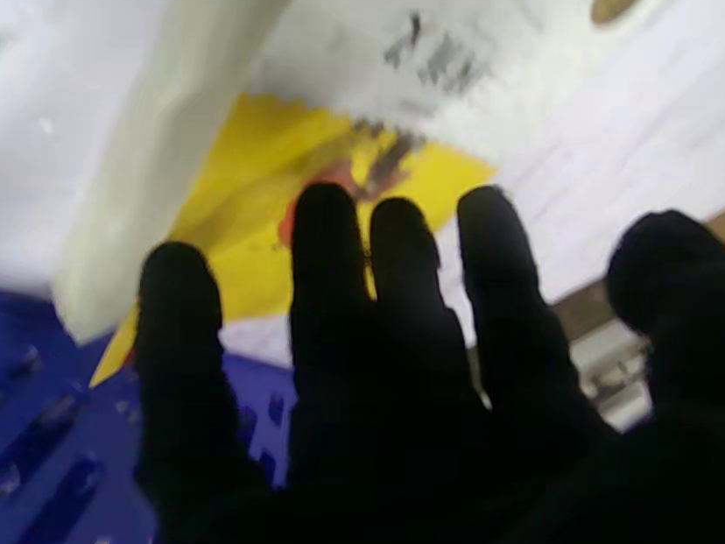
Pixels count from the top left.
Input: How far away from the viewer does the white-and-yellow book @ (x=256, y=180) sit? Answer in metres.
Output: 0.171 m
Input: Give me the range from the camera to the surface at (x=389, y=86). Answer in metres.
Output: 0.164 m
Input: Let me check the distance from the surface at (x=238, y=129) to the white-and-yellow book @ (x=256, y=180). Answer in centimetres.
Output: 2.3 cm
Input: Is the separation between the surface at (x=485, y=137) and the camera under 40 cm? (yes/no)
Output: Yes
